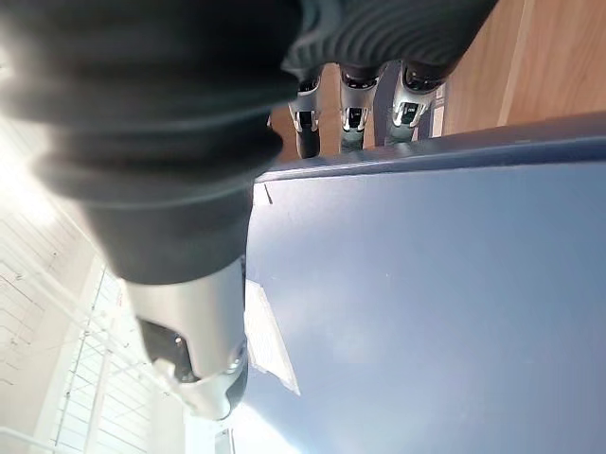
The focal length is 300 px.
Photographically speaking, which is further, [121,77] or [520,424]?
[520,424]

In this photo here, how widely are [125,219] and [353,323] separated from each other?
9.3 centimetres

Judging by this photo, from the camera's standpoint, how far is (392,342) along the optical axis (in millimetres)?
106

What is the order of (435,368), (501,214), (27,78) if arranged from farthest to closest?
(435,368)
(501,214)
(27,78)

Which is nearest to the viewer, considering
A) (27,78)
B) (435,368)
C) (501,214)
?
(27,78)

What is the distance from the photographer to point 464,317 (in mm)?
80

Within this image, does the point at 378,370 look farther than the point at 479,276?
Yes

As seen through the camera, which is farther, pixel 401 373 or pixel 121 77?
pixel 401 373

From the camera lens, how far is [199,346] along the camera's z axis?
0.07 metres

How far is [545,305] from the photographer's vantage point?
64mm

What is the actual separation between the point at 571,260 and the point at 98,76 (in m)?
0.09

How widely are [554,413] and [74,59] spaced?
11.8cm

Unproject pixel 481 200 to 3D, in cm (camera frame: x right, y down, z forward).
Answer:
(4.3, -0.9, 6.8)

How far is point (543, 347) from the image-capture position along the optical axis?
0.07 meters

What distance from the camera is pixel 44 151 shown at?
0.05 meters

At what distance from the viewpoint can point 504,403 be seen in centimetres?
8.0

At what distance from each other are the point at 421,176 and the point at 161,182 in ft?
0.20

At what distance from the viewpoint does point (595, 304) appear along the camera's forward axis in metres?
0.06

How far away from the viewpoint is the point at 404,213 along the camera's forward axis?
85mm

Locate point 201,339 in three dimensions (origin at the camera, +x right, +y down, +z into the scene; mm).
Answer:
(-21, 23, 72)

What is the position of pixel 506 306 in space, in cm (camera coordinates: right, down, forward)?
(5.1, 1.5, 7.1)

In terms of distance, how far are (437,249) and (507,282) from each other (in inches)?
0.67

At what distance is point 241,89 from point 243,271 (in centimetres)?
4.2
